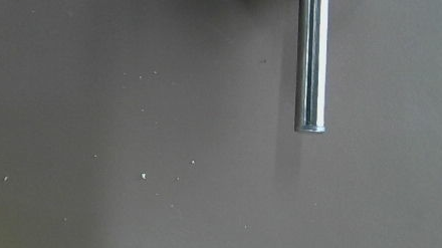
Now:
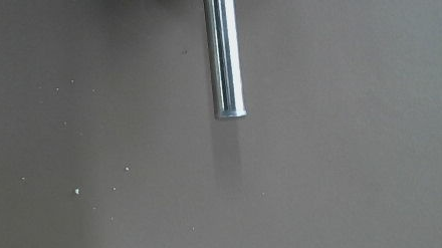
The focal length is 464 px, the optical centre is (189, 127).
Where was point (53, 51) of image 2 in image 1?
[142, 41]
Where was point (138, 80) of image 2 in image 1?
[216, 81]
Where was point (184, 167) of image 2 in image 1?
[246, 168]
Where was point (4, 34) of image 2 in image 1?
[98, 18]
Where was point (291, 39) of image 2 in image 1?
[365, 64]
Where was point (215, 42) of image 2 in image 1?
[305, 60]
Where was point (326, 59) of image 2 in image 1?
[394, 88]
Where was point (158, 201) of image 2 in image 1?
[216, 196]
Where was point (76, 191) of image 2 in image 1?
[143, 175]
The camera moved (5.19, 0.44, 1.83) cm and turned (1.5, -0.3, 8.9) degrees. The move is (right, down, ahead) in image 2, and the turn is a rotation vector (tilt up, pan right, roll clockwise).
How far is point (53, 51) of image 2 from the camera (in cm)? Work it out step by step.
In image 1: (142, 41)
Lens distortion: small
With the camera's turn undone = (142, 41) rotated by (-1.5, 0.3, -8.9) degrees = (133, 62)
Parallax in x = 133 - 53 = 80 px
Pixels from centre = 133 - 189 = -56 px
Depth = (focal length · move right - pixels from centre · move ahead) / parallax = (464 · 5.19 - (-56) · 1.83) / 80 = (2408.16 - (-102.48)) / 80 = 2510.64 / 80 = 31.4 cm
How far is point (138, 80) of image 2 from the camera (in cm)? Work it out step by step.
In image 1: (216, 81)
Lens distortion: small
With the camera's turn undone = (216, 81) rotated by (-1.5, 0.3, -8.9) degrees = (212, 89)
Parallax in x = 212 - 138 = 74 px
Pixels from centre = 212 - 189 = 23 px
Depth = (focal length · move right - pixels from centre · move ahead) / parallax = (464 · 5.19 - 23 · 1.83) / 74 = (2408.16 - 42.09) / 74 = 2366.07 / 74 = 32.0 cm
